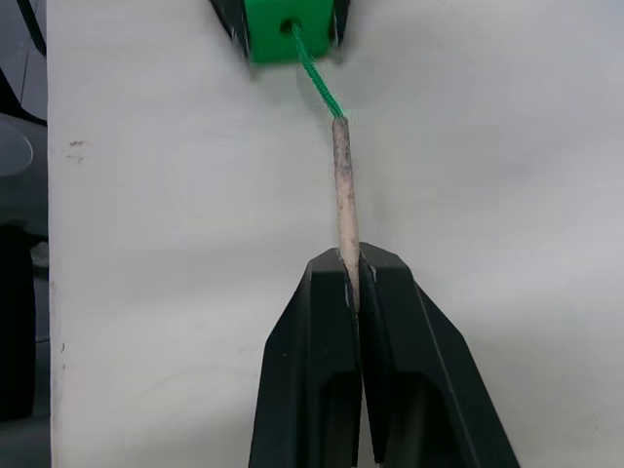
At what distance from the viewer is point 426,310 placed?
70 millimetres

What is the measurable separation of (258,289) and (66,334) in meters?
0.052

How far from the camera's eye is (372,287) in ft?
0.236

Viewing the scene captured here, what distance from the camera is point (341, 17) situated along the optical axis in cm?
12.4

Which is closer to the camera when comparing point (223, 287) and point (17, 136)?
point (223, 287)

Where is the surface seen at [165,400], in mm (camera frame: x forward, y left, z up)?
(94, 36, -42)

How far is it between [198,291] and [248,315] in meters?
0.016

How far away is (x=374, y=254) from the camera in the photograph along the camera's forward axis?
0.269 ft

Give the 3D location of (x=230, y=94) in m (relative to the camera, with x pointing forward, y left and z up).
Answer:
(0.133, 0.028, 0.048)

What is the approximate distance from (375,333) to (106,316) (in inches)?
2.96

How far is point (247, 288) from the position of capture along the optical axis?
105 millimetres

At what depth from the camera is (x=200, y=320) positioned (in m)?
0.102

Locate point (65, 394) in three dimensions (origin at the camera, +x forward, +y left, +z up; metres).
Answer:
(0.095, 0.062, -0.041)

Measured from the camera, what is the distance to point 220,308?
0.339ft

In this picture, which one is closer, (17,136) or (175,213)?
(175,213)

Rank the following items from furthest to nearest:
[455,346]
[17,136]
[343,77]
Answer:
[17,136], [343,77], [455,346]

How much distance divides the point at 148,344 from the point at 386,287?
66 mm

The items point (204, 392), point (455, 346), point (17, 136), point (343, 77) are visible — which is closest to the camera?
point (455, 346)

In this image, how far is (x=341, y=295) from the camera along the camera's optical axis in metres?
0.069

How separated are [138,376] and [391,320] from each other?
6.9cm

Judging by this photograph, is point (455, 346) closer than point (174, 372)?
Yes

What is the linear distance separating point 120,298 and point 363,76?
0.106 m

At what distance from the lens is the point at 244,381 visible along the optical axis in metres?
0.096
